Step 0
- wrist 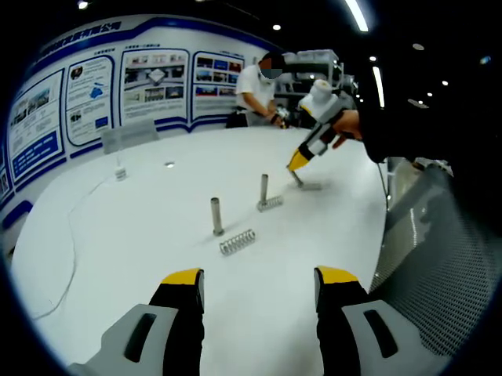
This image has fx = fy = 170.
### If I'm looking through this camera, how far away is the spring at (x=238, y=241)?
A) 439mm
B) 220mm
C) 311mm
B) 220mm

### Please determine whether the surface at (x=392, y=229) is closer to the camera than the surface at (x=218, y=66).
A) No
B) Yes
B) Yes

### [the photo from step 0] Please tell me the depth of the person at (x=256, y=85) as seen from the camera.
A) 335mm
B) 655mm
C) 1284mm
C) 1284mm

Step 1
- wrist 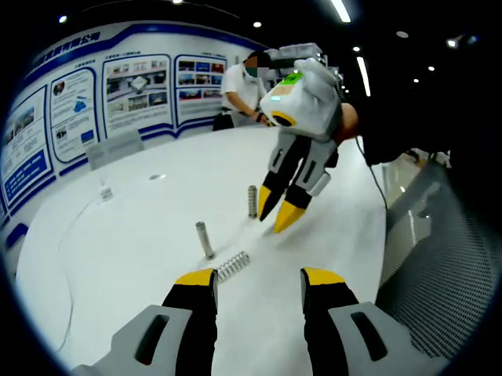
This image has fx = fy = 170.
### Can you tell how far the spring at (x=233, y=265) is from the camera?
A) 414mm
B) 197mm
B) 197mm

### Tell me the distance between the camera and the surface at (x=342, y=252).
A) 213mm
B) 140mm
A) 213mm

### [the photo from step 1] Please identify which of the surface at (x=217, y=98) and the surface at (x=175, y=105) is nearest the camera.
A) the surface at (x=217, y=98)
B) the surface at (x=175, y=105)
B) the surface at (x=175, y=105)

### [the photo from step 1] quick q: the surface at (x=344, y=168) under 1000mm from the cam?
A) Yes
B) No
A) Yes

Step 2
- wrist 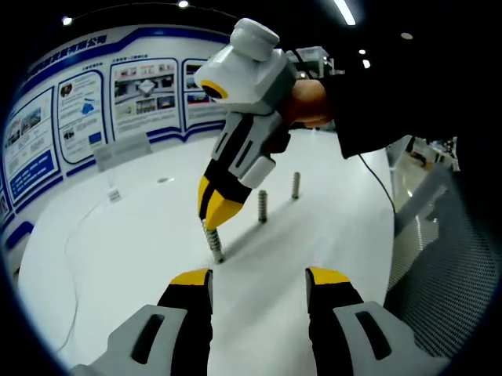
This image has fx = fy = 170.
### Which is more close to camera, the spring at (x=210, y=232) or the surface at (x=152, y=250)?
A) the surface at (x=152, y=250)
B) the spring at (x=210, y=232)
B) the spring at (x=210, y=232)

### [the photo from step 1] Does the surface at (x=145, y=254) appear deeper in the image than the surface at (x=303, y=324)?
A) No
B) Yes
B) Yes

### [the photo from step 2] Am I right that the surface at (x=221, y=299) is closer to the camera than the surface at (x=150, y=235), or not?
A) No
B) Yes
B) Yes

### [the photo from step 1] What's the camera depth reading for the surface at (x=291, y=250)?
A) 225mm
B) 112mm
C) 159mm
A) 225mm

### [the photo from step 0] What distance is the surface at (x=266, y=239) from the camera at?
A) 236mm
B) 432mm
A) 236mm

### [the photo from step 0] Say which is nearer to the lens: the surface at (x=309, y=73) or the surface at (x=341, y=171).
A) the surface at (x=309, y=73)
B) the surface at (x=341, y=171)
B) the surface at (x=341, y=171)

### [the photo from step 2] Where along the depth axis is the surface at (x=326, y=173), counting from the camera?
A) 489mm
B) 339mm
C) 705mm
A) 489mm

